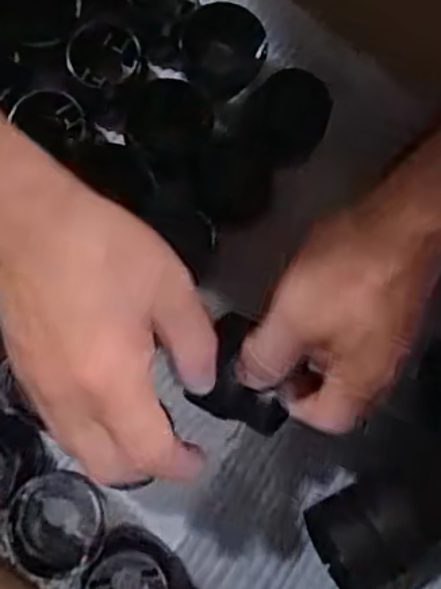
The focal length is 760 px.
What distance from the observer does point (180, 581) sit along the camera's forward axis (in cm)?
47.1

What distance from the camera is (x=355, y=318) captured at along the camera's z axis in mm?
345

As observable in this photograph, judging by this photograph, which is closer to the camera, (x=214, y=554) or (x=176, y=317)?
(x=176, y=317)

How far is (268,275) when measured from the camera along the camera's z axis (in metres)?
0.497

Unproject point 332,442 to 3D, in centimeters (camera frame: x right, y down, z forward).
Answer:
(7.1, 9.3, 50.0)

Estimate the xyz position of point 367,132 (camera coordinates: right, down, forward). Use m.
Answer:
(0.092, -0.101, 0.470)

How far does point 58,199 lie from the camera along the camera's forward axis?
0.307m

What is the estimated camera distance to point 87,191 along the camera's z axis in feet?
1.026

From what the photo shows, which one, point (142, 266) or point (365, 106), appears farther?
point (365, 106)

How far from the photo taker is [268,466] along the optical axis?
49.6 cm

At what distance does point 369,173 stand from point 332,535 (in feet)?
0.716

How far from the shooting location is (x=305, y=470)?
500mm

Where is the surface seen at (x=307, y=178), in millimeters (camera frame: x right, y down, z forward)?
(57, -76, 492)

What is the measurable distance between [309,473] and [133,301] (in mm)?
230

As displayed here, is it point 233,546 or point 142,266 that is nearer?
point 142,266

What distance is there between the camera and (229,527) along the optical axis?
48.5 cm

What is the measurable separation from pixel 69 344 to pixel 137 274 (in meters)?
0.040

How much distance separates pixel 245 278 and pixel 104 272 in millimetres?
200

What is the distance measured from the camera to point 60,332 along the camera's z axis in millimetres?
312

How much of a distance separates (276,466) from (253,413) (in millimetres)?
99

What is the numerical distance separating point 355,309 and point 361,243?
30mm
